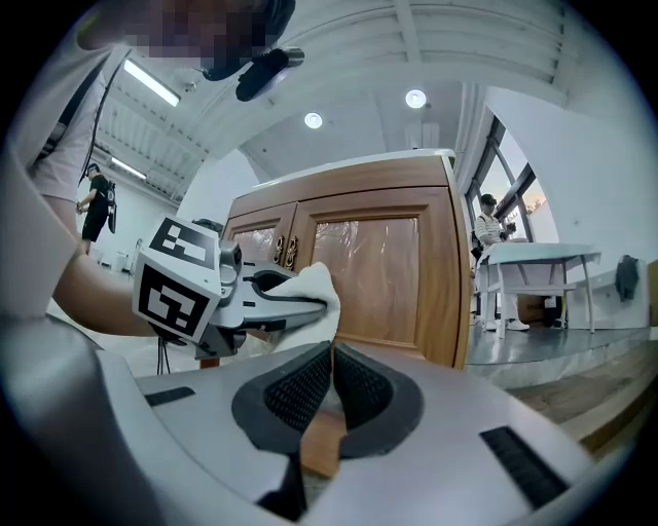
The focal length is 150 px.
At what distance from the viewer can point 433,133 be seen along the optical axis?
3610 mm

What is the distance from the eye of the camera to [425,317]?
0.18m

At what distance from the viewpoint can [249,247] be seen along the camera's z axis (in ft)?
1.18

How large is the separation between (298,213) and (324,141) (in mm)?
6889

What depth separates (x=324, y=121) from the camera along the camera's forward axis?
434.9 cm

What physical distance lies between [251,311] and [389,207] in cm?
24.1

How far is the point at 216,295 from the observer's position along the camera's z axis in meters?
0.11

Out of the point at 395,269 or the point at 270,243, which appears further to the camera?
the point at 270,243

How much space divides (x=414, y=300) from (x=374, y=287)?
60 mm

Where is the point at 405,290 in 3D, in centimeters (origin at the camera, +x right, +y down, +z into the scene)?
(10.2, 3.7, 20.3)

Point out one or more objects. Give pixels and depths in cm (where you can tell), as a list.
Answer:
- cloth [308, 287]: 18.7 cm
- white table [540, 267]

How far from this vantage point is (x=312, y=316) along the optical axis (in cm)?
18.7

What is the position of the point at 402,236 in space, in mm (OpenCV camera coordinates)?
(106, -41, 221)

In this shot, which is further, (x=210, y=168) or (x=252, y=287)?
(x=210, y=168)

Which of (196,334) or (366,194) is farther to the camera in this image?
(366,194)

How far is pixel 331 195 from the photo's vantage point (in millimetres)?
288

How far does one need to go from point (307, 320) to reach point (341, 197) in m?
0.22

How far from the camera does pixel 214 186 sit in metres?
2.95
